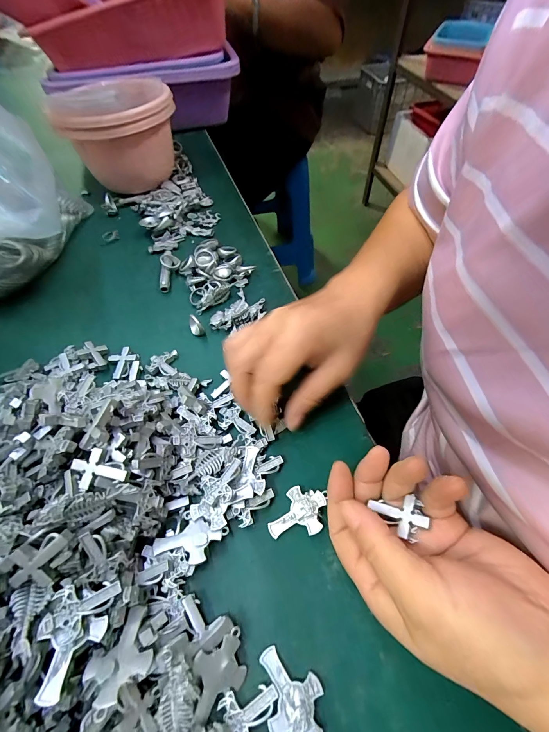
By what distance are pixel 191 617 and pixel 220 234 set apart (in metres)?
0.380

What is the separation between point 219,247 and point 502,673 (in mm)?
395

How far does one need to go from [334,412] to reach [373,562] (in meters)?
0.123

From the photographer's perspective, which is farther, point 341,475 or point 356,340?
point 356,340

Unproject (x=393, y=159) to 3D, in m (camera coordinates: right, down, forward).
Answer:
(0.515, -0.896, 1.358)

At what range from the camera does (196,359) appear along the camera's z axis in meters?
0.299

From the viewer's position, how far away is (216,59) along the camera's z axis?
0.471m

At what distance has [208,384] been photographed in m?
0.279

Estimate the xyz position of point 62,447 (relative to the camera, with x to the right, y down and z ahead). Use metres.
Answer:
(-0.133, 0.051, 0.196)

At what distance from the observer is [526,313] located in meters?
0.163

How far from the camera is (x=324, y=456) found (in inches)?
9.62

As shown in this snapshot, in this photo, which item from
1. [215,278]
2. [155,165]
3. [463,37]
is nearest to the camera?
[215,278]

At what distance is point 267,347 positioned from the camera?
0.211 metres

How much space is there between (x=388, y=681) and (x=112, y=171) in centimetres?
56.8

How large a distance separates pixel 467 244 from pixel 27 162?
391mm

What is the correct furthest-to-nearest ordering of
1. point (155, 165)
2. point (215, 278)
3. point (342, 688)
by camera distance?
point (155, 165)
point (215, 278)
point (342, 688)

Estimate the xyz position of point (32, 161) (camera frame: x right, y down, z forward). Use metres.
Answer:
(-0.233, -0.197, 0.301)

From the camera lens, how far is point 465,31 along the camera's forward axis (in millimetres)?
989

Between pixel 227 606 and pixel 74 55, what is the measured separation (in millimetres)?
663

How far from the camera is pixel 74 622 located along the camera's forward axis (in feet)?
0.522

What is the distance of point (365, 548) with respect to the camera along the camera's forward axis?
0.160 meters

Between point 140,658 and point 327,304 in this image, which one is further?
point 327,304

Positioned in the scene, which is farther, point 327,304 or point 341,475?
point 327,304
